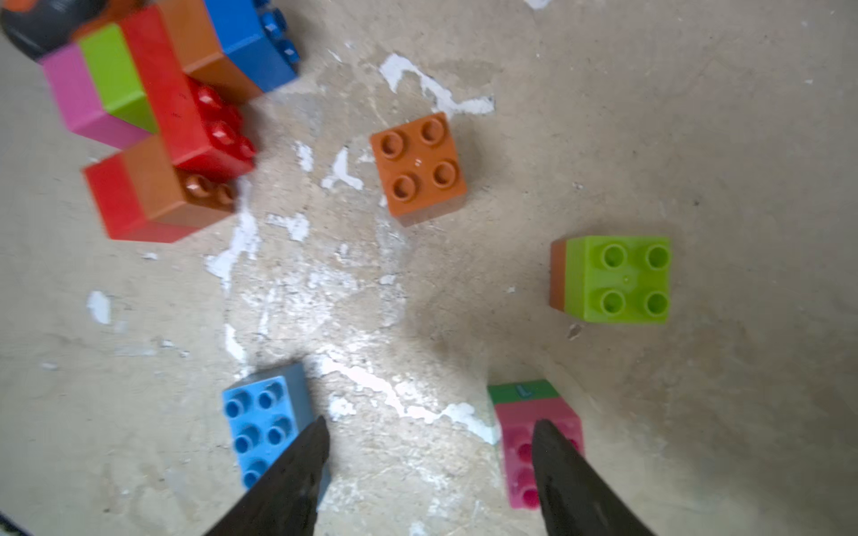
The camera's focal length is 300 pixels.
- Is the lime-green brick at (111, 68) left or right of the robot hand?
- Left, I think.
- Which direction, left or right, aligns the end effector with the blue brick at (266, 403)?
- left
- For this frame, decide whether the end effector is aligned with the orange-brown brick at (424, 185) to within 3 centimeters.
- Nope
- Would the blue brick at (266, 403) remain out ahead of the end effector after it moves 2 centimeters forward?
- Yep
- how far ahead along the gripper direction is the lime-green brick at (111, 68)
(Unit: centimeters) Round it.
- Close to 9 centimeters.
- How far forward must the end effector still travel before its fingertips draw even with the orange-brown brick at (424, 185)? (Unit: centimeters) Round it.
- That'd be 6 centimeters.
